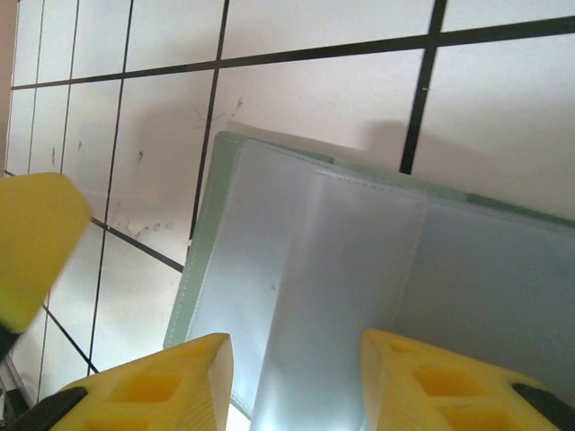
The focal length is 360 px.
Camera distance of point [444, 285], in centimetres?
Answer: 9.2 centimetres
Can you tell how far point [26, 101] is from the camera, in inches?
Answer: 14.9 inches
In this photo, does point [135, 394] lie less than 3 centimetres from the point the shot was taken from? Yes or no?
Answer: No
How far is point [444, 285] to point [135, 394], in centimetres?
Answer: 7.6 centimetres
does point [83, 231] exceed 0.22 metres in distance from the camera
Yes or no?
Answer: No
